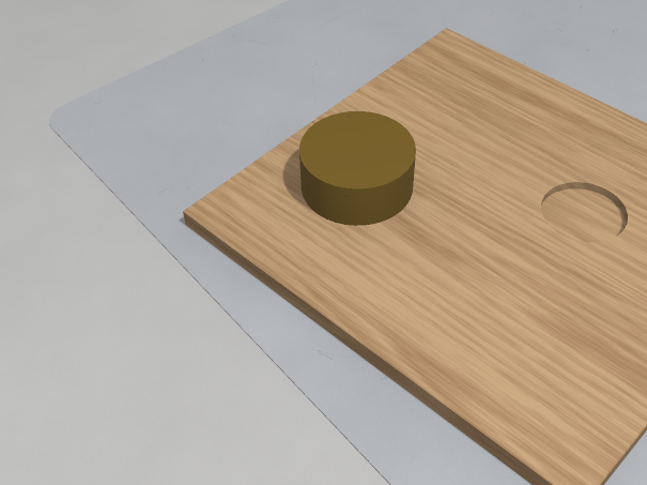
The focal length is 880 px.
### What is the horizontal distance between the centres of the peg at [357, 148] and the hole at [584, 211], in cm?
9

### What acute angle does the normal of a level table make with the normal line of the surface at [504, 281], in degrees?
0

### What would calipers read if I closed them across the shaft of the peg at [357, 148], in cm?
5

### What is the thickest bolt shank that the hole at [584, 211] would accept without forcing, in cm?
3

